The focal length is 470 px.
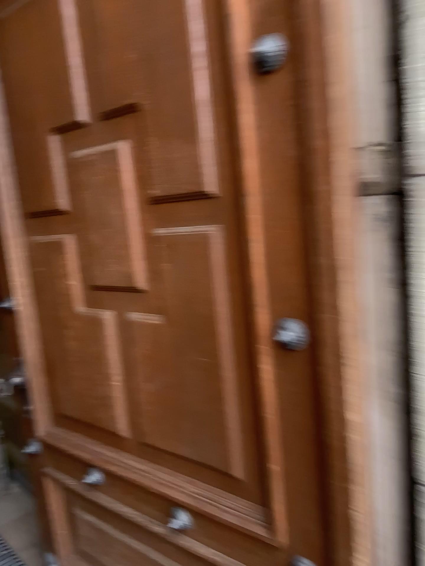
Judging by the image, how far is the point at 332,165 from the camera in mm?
773

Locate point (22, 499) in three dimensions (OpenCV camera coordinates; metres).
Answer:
(-1.06, 1.21, 2.62)

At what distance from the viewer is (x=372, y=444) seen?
0.88 meters

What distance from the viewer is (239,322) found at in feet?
3.38

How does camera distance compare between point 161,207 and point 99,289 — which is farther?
point 99,289

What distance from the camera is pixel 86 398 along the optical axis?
1456 mm

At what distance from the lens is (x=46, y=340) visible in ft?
5.11

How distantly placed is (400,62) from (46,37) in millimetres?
954

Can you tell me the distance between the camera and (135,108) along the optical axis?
1.11 metres

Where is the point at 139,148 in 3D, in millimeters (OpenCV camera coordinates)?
(-176, -317, 1126)

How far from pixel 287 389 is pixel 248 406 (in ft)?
0.45

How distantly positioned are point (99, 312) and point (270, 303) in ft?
1.94

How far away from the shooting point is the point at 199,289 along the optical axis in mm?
1072

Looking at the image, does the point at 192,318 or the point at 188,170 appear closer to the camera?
the point at 188,170

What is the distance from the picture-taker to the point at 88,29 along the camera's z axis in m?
1.15

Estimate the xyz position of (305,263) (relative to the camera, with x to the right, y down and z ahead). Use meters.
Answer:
(0.17, -0.03, 0.89)

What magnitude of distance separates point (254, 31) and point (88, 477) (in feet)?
4.44

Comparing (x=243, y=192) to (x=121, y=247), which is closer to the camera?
(x=243, y=192)

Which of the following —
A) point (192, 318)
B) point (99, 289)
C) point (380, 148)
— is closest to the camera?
point (380, 148)

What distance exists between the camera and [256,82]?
87 centimetres

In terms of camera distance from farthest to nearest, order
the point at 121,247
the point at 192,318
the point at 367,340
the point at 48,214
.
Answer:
the point at 48,214 → the point at 121,247 → the point at 192,318 → the point at 367,340

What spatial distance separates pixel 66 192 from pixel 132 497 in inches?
35.5

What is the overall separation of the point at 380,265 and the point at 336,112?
269mm
